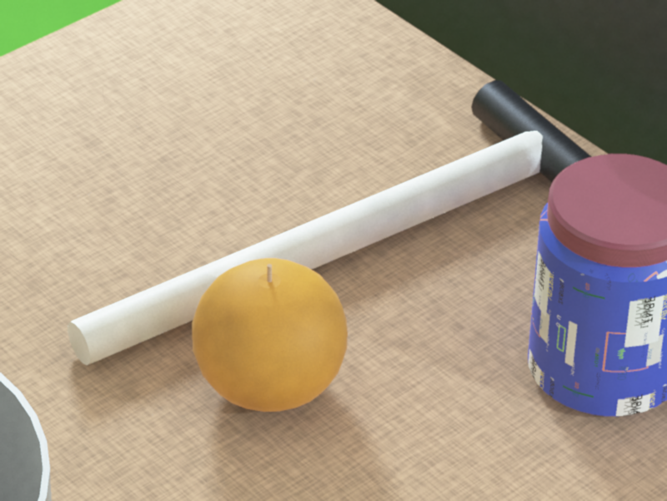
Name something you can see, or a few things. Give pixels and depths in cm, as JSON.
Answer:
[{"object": "jar", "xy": [603, 287], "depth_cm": 121.9}]

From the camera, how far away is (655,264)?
121.7 cm

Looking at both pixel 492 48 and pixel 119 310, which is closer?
pixel 119 310

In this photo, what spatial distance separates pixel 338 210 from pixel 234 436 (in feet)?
0.546

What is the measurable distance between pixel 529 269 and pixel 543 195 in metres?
0.066

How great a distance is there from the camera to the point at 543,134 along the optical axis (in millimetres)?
1424

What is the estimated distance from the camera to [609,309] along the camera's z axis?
1227 millimetres

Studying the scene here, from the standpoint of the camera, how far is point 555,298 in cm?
124.4

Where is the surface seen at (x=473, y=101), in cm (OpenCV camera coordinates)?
(8.3, -8.9, 146.1)

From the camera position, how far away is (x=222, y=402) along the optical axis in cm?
128.7

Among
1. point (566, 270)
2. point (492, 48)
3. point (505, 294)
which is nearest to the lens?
point (566, 270)

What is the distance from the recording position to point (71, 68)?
151.0 cm

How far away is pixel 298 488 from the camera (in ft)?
4.068

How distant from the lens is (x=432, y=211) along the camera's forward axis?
1.389m

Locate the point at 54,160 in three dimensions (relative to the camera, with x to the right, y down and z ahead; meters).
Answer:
(-0.164, -0.053, 1.440)

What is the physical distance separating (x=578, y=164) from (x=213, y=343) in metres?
0.208

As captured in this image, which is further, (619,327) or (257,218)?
(257,218)
